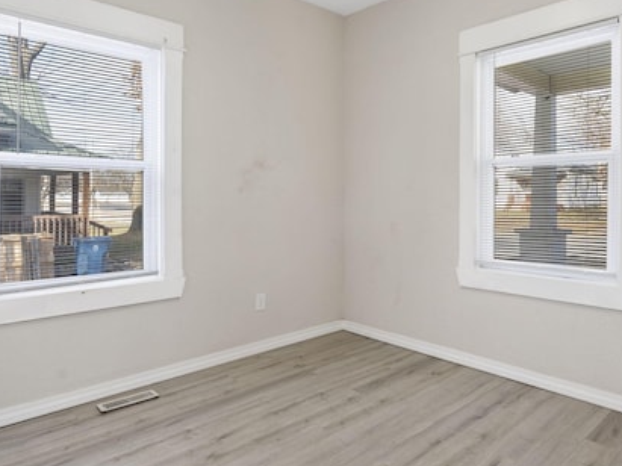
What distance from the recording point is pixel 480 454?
2.19 metres

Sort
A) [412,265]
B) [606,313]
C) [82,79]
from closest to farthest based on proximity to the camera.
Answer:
[606,313]
[82,79]
[412,265]

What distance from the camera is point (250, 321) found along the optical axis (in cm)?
371

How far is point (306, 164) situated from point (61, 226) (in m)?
1.78

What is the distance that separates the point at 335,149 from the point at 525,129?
1.70 meters

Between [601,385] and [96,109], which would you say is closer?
[601,385]

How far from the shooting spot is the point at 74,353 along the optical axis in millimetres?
2998

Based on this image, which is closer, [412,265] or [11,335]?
[11,335]

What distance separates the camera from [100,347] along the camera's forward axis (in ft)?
10.1

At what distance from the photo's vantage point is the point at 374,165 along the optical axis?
3935mm

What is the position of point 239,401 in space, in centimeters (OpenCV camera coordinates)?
(-39, 96, 290)

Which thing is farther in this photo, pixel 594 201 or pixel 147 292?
pixel 147 292

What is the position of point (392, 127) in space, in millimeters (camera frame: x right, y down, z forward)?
(662, -845, 3749)

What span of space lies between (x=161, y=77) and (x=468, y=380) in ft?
9.12

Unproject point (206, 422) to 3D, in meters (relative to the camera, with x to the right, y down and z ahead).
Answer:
(-0.52, 0.98, 2.66)

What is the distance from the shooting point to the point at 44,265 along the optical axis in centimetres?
298

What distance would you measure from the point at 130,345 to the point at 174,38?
197 centimetres

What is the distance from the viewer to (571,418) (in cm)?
245

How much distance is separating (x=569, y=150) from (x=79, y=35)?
9.83 feet

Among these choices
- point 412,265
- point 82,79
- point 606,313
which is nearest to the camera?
point 606,313

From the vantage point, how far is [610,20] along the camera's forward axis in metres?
2.43

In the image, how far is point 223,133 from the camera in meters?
3.48

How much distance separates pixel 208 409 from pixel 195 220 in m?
1.23
